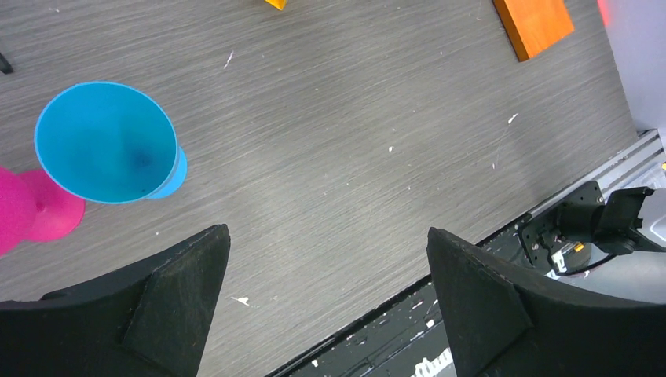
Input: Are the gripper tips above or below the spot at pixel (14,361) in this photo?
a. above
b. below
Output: a
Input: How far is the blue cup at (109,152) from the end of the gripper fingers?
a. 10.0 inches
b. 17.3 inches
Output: a
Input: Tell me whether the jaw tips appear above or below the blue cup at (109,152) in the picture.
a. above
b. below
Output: b
